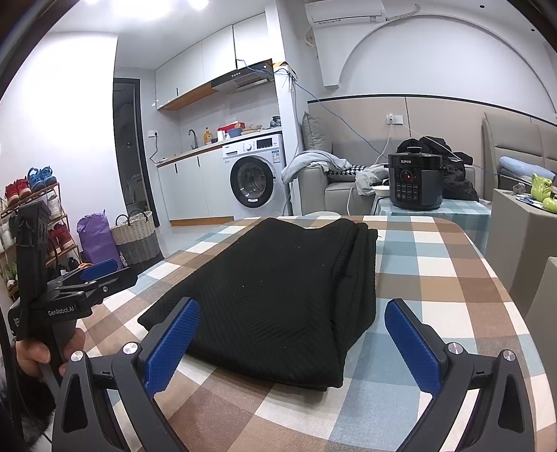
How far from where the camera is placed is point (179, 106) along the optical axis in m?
3.18

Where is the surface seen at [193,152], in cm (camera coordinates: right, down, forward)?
(-112.6, -98.6, 270.5)

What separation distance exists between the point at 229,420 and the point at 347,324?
0.474 ft

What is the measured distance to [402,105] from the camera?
82.87 inches

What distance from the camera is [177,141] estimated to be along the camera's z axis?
3.54 m

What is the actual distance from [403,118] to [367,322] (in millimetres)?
2770

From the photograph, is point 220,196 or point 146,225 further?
point 220,196

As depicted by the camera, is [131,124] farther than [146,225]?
Yes

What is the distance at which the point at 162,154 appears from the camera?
3315mm

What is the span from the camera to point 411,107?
2074 mm

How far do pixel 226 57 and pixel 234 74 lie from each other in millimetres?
282

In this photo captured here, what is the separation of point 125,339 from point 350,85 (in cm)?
299.9

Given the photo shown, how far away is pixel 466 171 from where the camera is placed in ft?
4.15

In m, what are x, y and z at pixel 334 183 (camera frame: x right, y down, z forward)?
(0.486, -0.376, 1.907)

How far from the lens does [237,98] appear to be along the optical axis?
9.641 feet

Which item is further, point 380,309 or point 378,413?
point 380,309

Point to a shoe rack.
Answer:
(54, 204)

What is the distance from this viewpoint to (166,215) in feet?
11.04
